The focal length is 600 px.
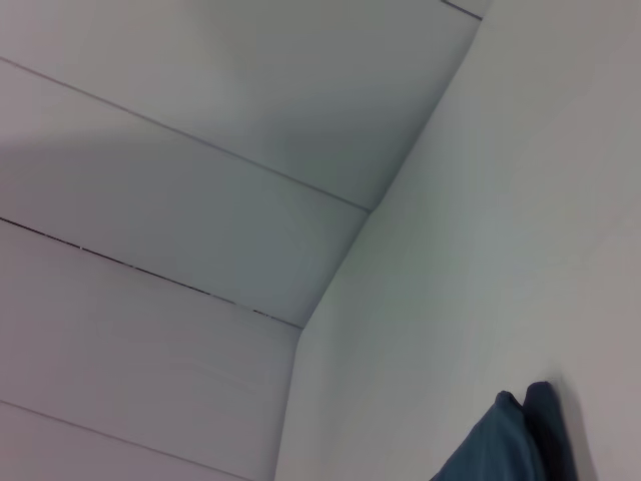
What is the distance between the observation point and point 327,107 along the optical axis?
3.395 feet

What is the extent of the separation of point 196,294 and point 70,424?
37.8 cm

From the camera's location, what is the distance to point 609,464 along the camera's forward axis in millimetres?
345

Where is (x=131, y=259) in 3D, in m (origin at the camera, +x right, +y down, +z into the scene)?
(-0.405, 0.034, 1.268)

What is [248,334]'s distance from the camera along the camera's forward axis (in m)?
1.32

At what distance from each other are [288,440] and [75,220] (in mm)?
599

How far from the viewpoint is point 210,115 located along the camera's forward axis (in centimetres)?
105.6

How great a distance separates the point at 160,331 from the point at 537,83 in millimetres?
872

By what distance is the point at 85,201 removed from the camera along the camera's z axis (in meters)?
1.19

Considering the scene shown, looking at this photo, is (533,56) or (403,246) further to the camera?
(403,246)

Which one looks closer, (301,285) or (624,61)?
(624,61)

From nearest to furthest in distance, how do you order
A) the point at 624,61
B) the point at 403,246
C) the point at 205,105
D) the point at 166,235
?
the point at 624,61, the point at 403,246, the point at 205,105, the point at 166,235

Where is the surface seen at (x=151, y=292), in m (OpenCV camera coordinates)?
(-0.366, 0.103, 1.274)

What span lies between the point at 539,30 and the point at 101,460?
0.92 meters

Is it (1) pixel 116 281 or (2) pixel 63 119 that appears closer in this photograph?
(2) pixel 63 119

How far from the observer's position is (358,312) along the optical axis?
0.99 meters

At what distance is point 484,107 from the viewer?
0.78 m

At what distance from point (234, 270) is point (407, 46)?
0.58 meters

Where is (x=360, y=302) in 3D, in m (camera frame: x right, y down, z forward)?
(0.056, 0.099, 1.009)

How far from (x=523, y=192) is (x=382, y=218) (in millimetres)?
503

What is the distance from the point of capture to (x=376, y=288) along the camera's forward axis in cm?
94.7

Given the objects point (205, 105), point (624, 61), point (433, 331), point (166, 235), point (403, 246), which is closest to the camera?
point (624, 61)

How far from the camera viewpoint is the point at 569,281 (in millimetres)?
452
